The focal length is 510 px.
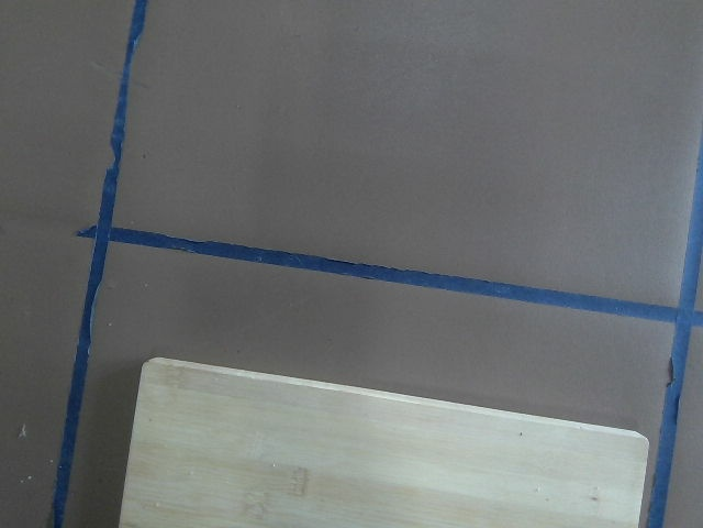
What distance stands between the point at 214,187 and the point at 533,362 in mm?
252

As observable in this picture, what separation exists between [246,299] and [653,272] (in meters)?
0.278

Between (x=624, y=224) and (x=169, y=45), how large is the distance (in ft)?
1.124

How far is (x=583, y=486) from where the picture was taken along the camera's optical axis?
32.6 cm

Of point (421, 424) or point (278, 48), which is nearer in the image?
point (421, 424)

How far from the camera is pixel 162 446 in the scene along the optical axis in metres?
0.339

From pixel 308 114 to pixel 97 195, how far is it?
0.162m

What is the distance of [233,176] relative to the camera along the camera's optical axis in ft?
1.180

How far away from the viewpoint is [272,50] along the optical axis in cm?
36.1

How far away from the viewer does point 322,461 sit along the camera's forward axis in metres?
0.334

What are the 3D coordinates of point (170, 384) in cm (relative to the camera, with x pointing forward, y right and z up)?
(34.1, -12.2, -8.2)

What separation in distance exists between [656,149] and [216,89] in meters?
0.307

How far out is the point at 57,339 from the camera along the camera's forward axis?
36.2cm

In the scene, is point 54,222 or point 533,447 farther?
point 54,222

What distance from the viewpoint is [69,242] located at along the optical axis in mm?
364

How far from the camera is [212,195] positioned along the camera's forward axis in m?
0.360

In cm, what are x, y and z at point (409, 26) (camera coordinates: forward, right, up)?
(35.7, 4.0, 16.5)

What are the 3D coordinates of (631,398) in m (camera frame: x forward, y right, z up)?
(0.340, 0.187, -0.091)

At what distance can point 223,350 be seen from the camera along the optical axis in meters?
0.356

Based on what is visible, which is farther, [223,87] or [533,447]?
[223,87]

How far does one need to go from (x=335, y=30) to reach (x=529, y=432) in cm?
30.4
